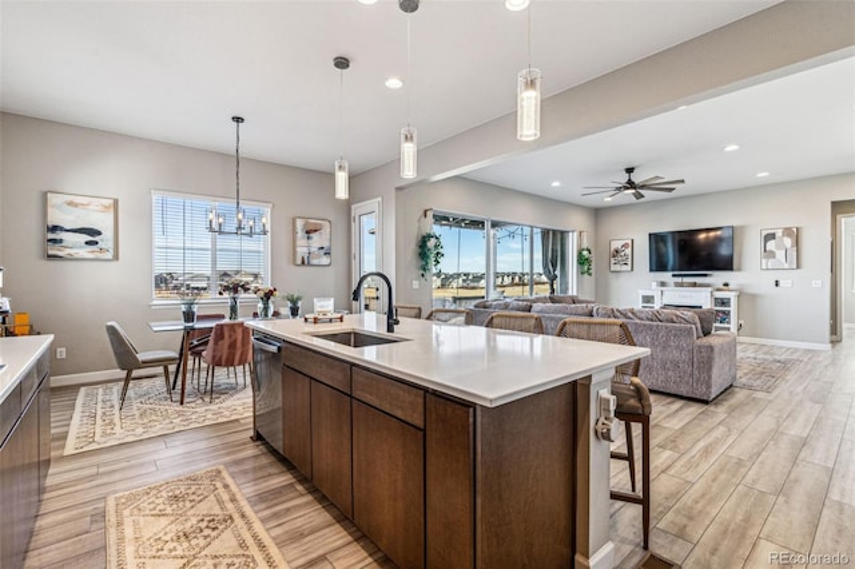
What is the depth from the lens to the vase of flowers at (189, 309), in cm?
411.3
